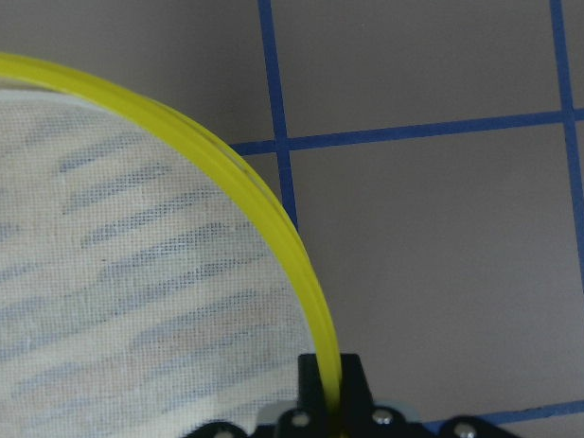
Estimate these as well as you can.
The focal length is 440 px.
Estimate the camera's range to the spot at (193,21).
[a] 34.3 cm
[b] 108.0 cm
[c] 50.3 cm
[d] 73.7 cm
a
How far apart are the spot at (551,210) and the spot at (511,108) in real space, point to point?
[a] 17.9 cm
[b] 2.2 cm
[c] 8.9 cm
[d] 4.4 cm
c
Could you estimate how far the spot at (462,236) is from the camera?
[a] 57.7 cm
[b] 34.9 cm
b
